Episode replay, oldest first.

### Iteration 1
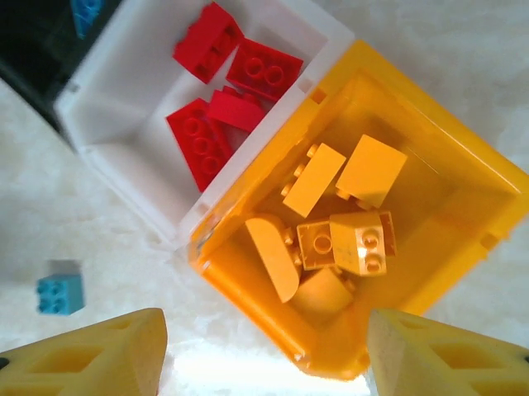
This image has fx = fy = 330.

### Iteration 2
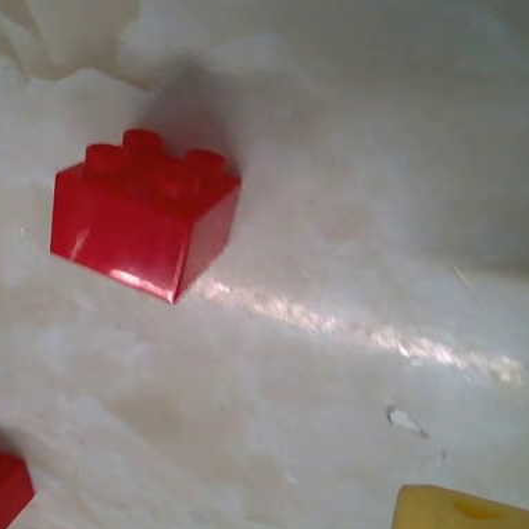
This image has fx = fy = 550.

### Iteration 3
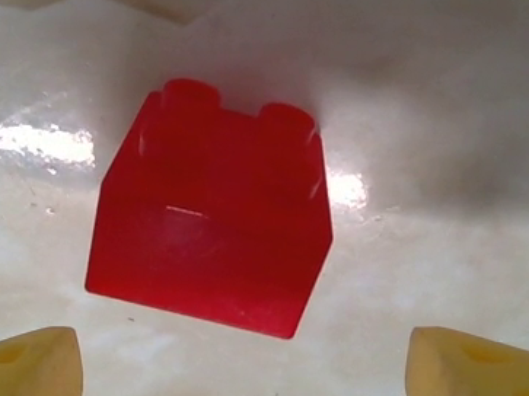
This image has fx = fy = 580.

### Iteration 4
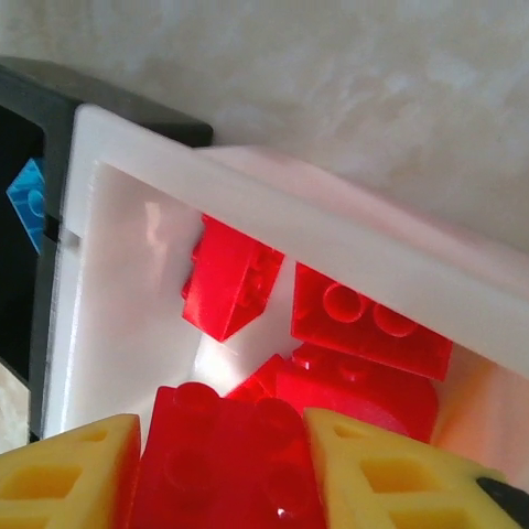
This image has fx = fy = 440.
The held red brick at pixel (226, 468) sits 0.7in from the gripper's fingertips.
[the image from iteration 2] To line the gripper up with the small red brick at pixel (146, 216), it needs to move 0.3in left.
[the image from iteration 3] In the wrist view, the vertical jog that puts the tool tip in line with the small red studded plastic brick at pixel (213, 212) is 1.2in up.
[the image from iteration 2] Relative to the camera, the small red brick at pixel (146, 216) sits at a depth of 4.3in.
